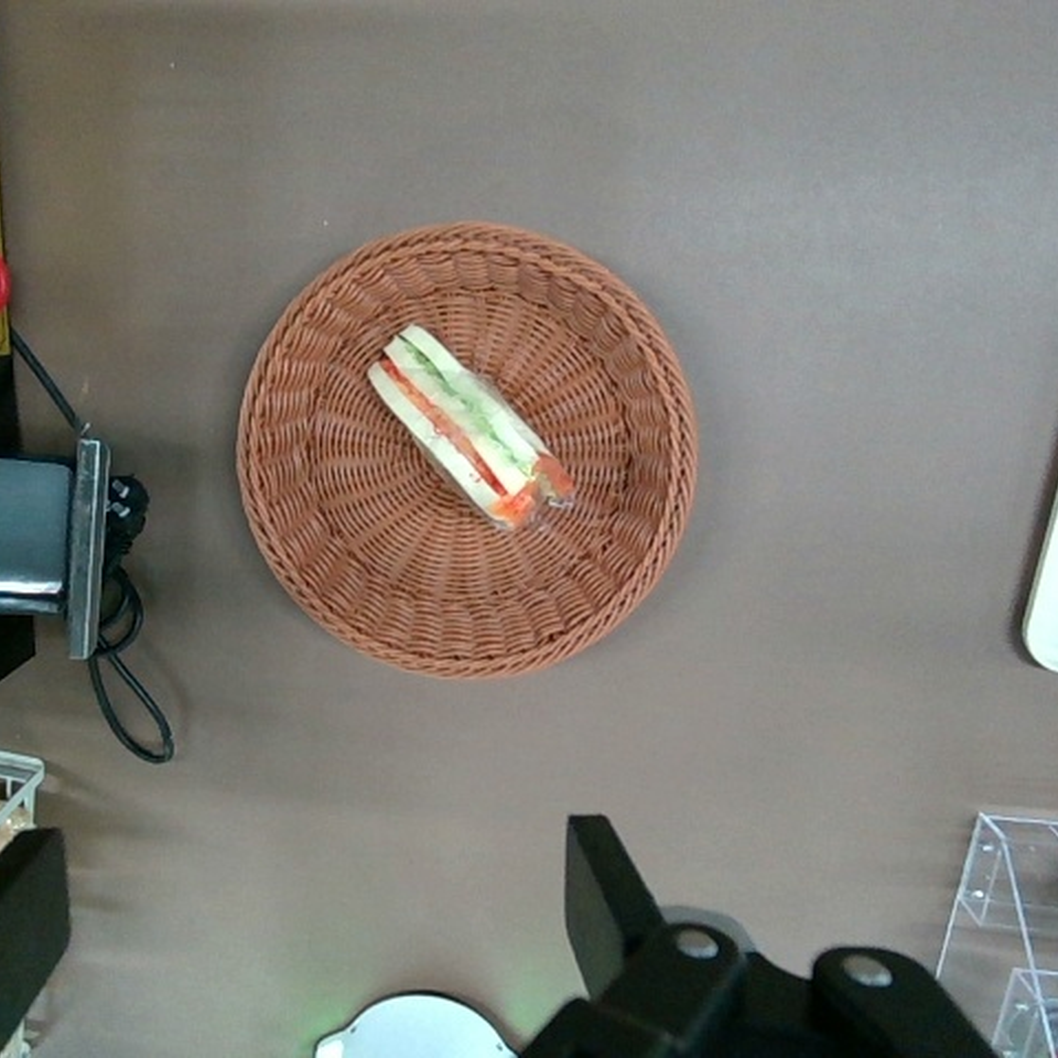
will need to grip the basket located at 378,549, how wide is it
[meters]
0.29 meters.

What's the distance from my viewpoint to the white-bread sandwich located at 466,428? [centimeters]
49 centimeters.

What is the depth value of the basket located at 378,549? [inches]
24 inches.

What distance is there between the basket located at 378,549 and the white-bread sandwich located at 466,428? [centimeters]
15 centimeters.

